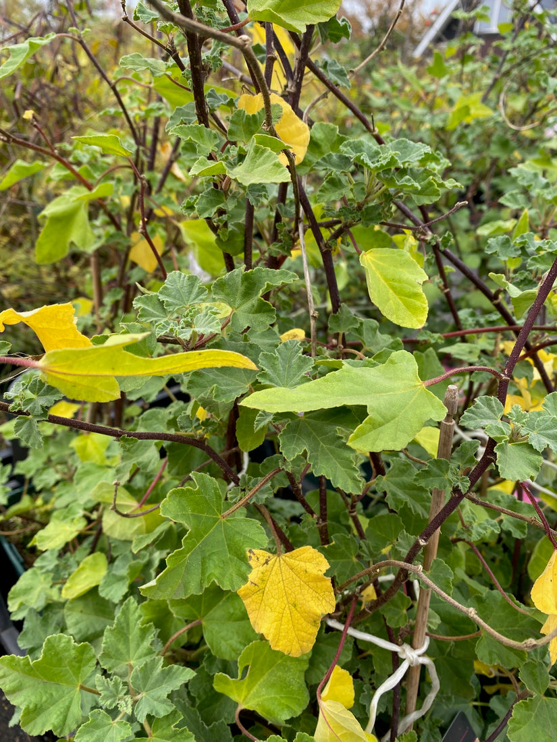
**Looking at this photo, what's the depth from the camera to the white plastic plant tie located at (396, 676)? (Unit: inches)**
14.9 in

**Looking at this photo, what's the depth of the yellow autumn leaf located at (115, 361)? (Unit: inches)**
11.4 in

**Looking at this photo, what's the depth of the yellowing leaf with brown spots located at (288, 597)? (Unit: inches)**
15.0 in

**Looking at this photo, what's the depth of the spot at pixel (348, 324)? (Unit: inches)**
17.5 in

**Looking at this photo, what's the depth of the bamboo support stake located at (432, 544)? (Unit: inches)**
15.4 in

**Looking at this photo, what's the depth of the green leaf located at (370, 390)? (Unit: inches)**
12.9 in

